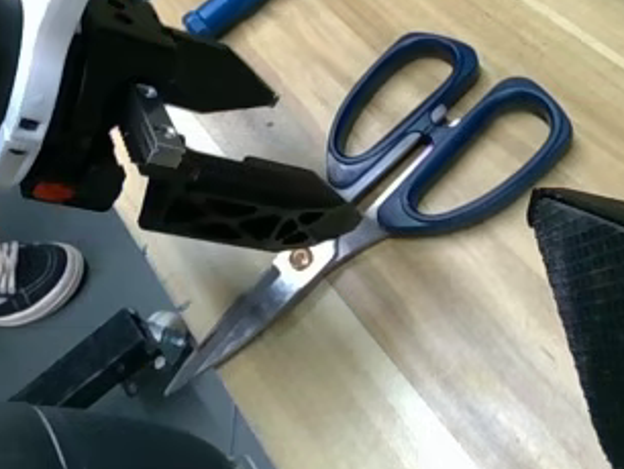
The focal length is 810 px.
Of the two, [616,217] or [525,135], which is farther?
[525,135]

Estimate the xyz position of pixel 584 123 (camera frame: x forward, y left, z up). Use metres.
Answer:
(0.303, -0.096, 0.041)

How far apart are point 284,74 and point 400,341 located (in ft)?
0.445

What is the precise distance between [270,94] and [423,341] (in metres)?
0.102

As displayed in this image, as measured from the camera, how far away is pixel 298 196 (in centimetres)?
26.3

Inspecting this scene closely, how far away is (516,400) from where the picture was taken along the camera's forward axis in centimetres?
26.6

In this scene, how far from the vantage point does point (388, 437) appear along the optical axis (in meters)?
0.271

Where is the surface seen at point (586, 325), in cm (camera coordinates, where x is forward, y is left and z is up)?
(10.0, -3.1, -1.0)

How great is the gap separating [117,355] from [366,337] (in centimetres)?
63.9

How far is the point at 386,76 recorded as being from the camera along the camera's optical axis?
33.8cm

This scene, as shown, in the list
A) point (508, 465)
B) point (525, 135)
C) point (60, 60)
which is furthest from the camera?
point (525, 135)

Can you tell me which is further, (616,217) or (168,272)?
(168,272)

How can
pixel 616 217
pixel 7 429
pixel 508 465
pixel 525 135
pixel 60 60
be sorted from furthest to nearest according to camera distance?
pixel 7 429 > pixel 525 135 > pixel 508 465 > pixel 60 60 > pixel 616 217

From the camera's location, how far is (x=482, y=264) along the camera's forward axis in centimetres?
28.8

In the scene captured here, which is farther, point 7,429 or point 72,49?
point 7,429

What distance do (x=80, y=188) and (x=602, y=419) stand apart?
0.173 meters

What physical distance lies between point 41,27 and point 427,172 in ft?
0.536

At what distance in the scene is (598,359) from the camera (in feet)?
0.320

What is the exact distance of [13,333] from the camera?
107.0 centimetres

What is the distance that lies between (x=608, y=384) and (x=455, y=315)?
7.36 inches

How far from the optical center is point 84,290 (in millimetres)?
1069

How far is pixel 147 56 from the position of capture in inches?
8.59

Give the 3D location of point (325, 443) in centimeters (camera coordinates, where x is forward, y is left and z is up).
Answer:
(27.6, -0.4, -6.7)
